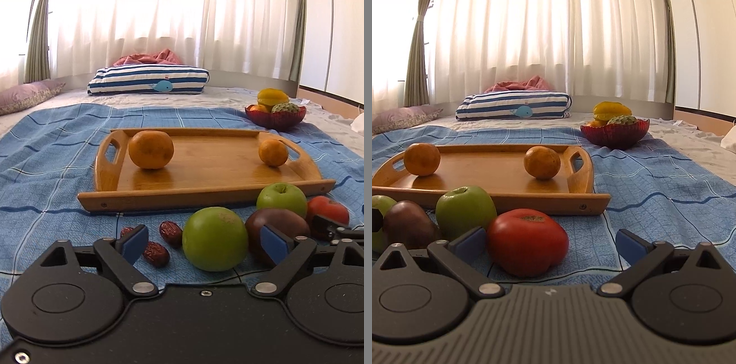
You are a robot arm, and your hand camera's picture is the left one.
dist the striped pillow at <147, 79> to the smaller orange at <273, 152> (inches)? ~38 inches.
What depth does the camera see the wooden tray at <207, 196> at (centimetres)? ~25 centimetres.
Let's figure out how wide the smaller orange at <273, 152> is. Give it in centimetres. ~5 centimetres.
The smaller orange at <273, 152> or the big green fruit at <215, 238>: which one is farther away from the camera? The smaller orange.
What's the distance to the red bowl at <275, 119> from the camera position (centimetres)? ~61 centimetres.
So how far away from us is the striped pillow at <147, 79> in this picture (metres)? ~1.04 metres.
